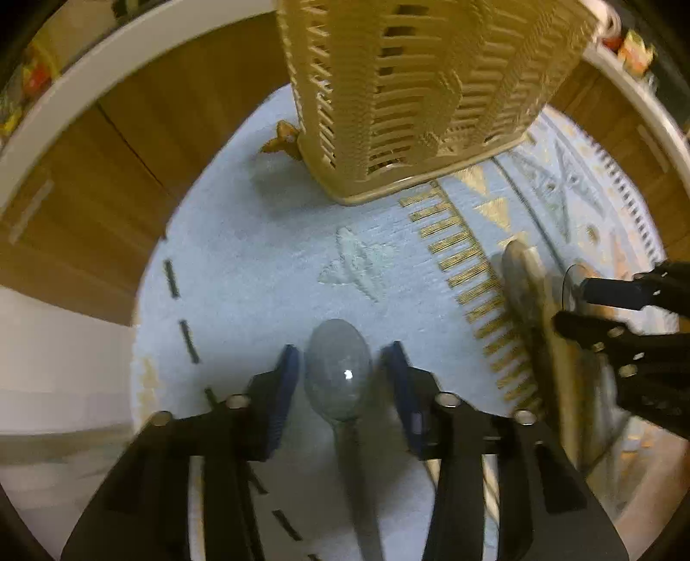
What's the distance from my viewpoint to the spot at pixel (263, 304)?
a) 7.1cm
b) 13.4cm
b) 13.4cm
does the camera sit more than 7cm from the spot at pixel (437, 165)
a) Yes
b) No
a) Yes
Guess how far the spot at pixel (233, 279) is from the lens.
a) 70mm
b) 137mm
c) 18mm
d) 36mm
b) 137mm
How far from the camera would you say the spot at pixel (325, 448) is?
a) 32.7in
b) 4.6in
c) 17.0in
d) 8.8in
b) 4.6in
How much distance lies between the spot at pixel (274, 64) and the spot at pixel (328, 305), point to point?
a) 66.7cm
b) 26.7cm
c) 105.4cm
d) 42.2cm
b) 26.7cm
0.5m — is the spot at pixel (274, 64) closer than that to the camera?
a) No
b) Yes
b) Yes
